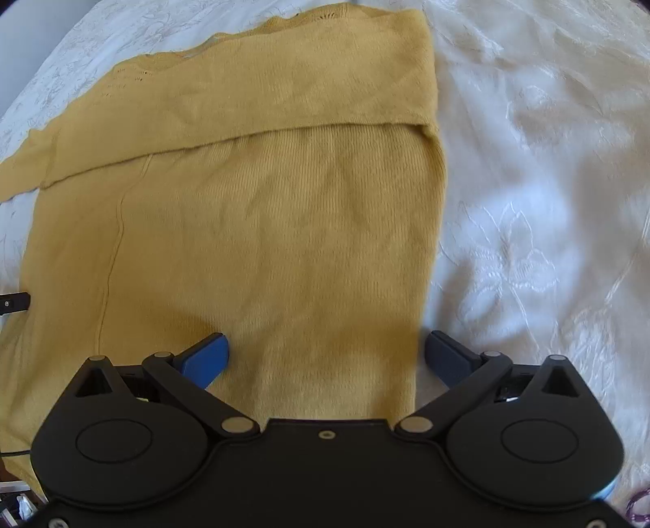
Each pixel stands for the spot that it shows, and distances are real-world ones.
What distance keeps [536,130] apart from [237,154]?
192mm

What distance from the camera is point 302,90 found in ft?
0.565

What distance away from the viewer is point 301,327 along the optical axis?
13.3 cm

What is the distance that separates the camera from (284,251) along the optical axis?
0.485 ft

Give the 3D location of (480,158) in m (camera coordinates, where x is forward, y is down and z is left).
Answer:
(0.149, -0.062, -0.086)

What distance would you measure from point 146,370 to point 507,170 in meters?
0.191

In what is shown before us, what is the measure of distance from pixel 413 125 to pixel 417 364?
0.128 metres

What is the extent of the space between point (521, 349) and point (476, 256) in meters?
0.049

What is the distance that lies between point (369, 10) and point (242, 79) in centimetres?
13.9

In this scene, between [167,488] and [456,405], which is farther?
[456,405]

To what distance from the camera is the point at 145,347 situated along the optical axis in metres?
0.142

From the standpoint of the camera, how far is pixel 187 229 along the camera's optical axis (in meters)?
0.159

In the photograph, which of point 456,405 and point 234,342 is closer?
point 456,405

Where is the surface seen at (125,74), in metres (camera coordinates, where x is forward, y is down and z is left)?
(0.239, -0.226, 0.238)

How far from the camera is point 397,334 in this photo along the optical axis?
0.401 feet

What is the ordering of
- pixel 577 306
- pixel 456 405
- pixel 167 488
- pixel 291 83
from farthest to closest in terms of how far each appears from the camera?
pixel 291 83 → pixel 577 306 → pixel 456 405 → pixel 167 488

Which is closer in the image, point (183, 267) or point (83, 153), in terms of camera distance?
point (183, 267)

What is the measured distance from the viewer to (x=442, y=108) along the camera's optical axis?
16.3cm

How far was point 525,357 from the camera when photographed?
11.2 centimetres

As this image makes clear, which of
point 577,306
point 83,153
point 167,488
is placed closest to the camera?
point 167,488

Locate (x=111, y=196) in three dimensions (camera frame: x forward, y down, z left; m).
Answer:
(0.179, -0.052, 0.162)

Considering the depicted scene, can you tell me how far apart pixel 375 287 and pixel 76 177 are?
0.949 feet

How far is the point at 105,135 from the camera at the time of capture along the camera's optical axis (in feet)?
0.681
